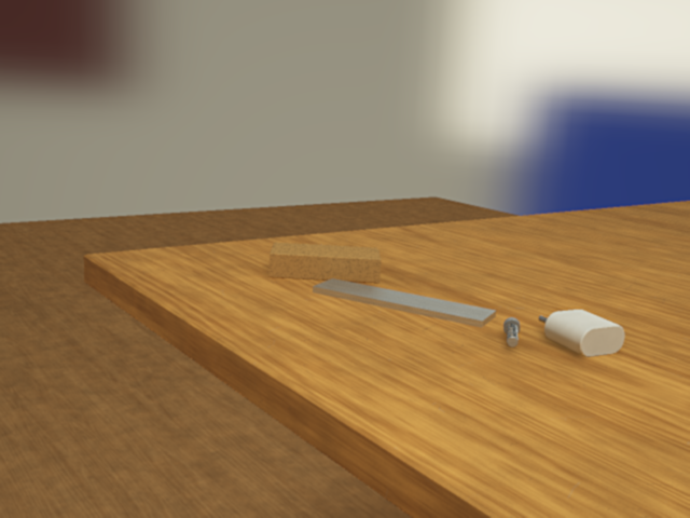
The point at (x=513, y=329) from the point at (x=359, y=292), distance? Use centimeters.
14.4 cm

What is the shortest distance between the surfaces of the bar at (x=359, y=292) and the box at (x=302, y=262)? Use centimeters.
1.2 cm

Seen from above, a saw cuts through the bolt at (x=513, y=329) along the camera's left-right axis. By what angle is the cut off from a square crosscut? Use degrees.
10°

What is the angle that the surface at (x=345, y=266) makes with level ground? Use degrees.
90°

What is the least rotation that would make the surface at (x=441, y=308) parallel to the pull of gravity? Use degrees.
88°

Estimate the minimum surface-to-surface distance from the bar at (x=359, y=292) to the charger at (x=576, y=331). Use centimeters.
3.9 cm

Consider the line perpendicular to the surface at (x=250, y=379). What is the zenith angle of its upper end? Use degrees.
90°

